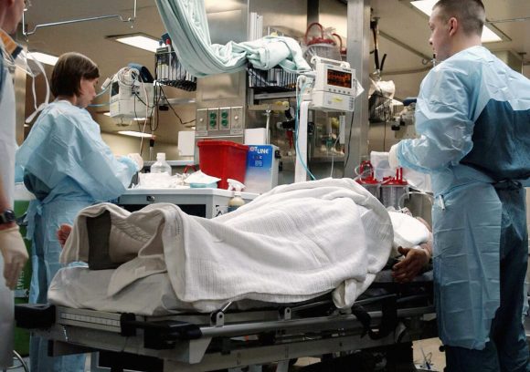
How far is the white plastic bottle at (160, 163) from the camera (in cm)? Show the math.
Opposite edges: (160, 152), (160, 173)
Actual size ≈ 13.8 cm
Size in the image = 173 - 152 = 21 px
Focal length ≈ 710 px
Depth = focal length · actual size / size in the image = 710 · 13.8 / 21 = 466.6 cm
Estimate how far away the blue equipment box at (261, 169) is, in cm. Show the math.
Opposite edges: (264, 144), (259, 194)
Actual size ≈ 32.0 cm
Size in the image = √((264 - 259)² + (194 - 144)²) = 50 px
Depth = focal length · actual size / size in the image = 710 · 32.0 / 50 = 454.4 cm
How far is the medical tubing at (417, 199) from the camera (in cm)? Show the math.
Opposite edges: (399, 198), (431, 205)
Actual size ≈ 19.9 cm
Size in the image = √((431 - 399)² + (205 - 198)²) = 33 px
Depth = focal length · actual size / size in the image = 710 · 19.9 / 33 = 428.2 cm
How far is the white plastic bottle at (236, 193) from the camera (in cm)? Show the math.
Opposite edges: (231, 179), (232, 211)
Actual size ≈ 18.2 cm
Size in the image = √((232 - 231)² + (211 - 179)²) = 32 px
Depth = focal length · actual size / size in the image = 710 · 18.2 / 32 = 403.8 cm
